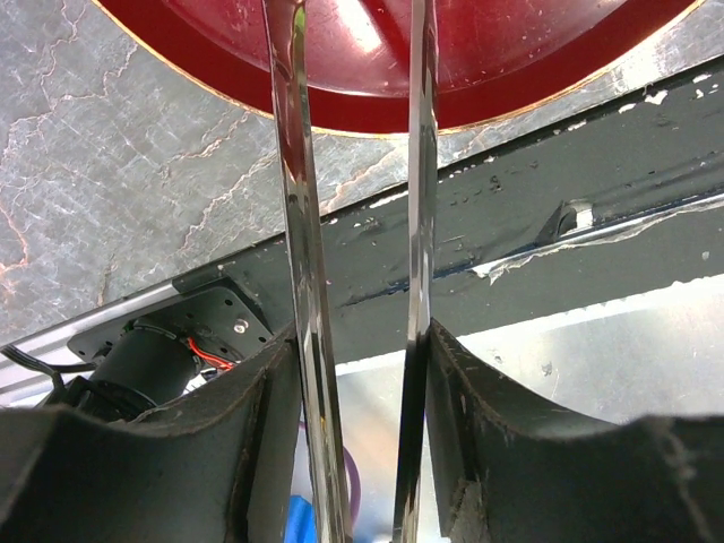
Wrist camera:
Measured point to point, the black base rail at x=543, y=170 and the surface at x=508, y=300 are 8.7 cm apart.
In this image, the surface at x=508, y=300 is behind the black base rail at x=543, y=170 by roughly 5.2 cm.
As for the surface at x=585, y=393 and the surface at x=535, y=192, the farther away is the surface at x=585, y=393.
